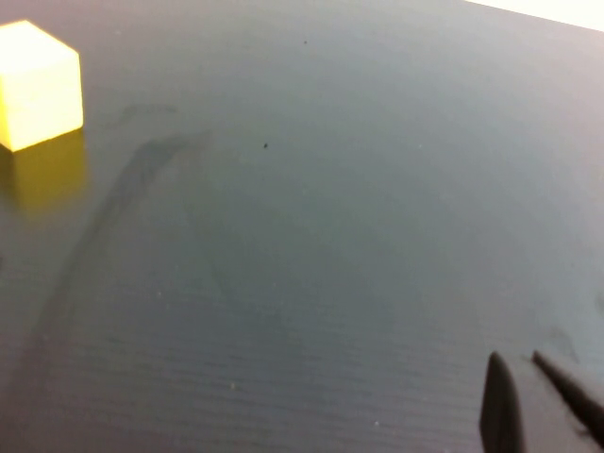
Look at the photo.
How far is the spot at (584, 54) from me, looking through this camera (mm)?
411 mm.
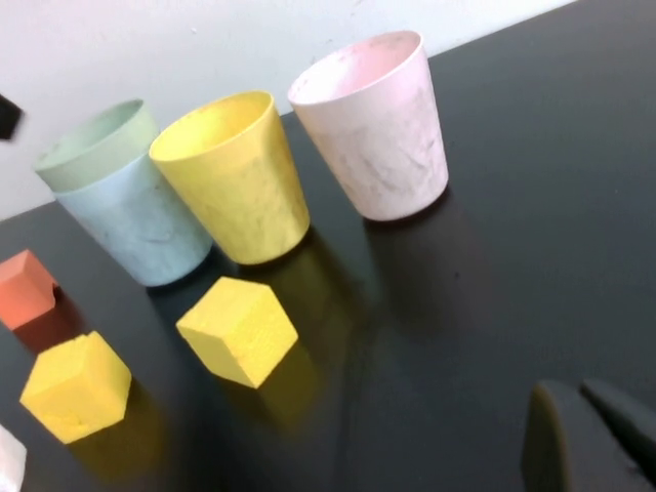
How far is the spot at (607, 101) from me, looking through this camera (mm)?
327 mm.
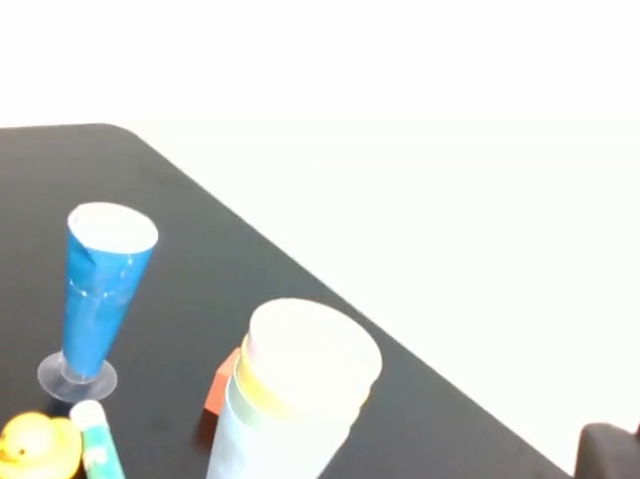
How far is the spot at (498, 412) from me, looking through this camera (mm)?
634 mm.
